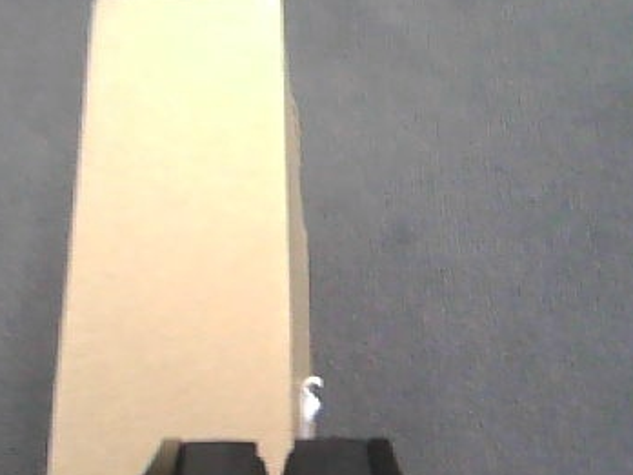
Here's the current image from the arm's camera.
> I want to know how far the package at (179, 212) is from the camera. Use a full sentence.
From the lens, the package at (179, 212) is about 223 mm away.
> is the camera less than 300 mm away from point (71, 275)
yes
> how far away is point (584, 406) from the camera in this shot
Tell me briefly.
The distance between the lens and point (584, 406) is 360 mm.
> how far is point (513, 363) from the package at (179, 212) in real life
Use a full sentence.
The vector from the package at (179, 212) to point (513, 363) has a length of 192 mm.
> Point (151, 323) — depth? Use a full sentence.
The distance between the camera and point (151, 323) comes out to 209 mm.
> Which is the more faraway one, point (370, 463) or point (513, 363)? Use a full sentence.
As for point (370, 463) and point (513, 363), the farther away is point (513, 363).
